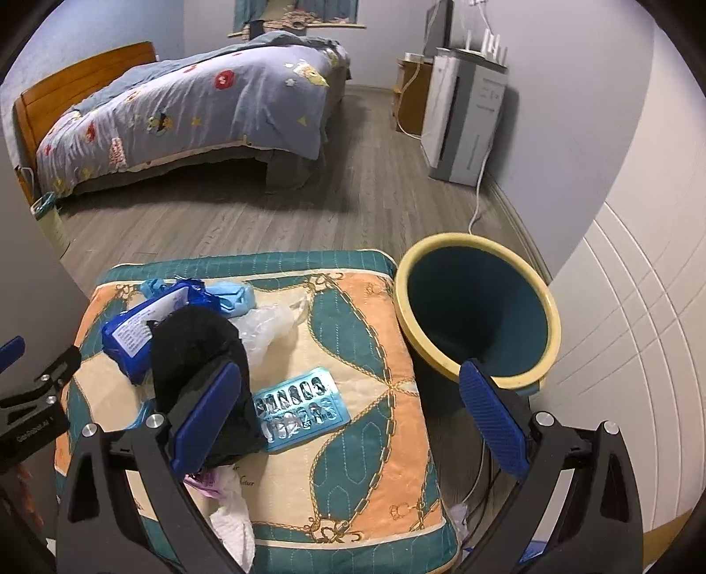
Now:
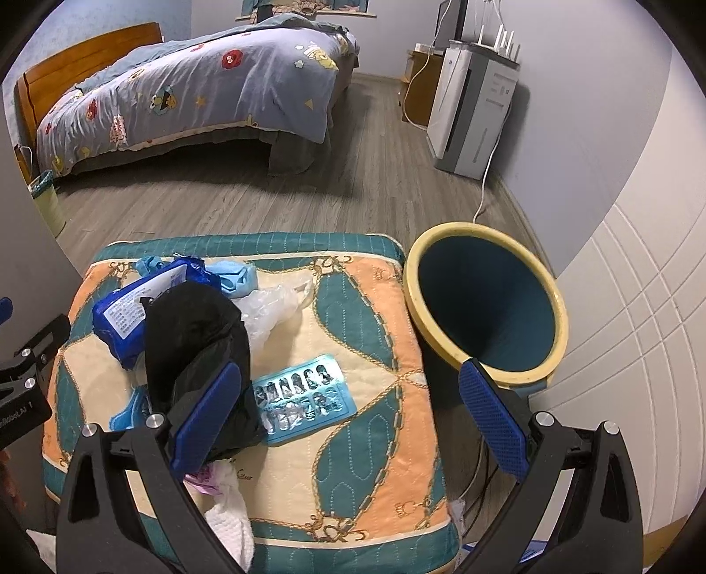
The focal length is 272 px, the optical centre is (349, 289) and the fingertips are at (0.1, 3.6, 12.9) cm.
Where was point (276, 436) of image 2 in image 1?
[276, 444]
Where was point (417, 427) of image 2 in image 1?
[409, 433]
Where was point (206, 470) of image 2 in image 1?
[210, 476]
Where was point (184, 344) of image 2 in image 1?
[187, 361]
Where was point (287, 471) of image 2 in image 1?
[286, 477]
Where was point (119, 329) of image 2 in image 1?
[127, 348]
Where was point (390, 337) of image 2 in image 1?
[381, 348]
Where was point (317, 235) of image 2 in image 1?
[310, 254]
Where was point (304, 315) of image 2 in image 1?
[299, 331]
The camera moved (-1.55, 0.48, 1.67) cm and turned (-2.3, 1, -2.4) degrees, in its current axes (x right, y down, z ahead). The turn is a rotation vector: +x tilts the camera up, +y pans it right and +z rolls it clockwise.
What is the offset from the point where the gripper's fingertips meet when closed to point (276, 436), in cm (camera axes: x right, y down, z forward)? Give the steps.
In image 1: (276, 444)
Lens distortion: too large to triangulate
Depth by eye ≈ 21.7 cm
Right of the camera ≈ -6.7 cm
Down from the camera ≈ 13.5 cm
Offset = (right, down, depth) − fingertips = (-6.7, 13.5, 21.7) − (0.1, 3.6, 12.9) = (-6.8, 9.9, 8.8) cm
Is that point where the fingertips would close? no
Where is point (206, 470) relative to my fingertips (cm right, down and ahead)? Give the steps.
In image 1: (210, 476)
Lens distortion: too large to triangulate
Depth by eye ≈ 16.6 cm
Right of the camera ≈ -11.9 cm
Down from the camera ≈ 15.2 cm
Offset = (right, down, depth) − fingertips = (-11.9, 15.2, 16.6) − (0.1, 3.6, 12.9) = (-12.0, 11.6, 3.7) cm
Is that point where the fingertips would close? no
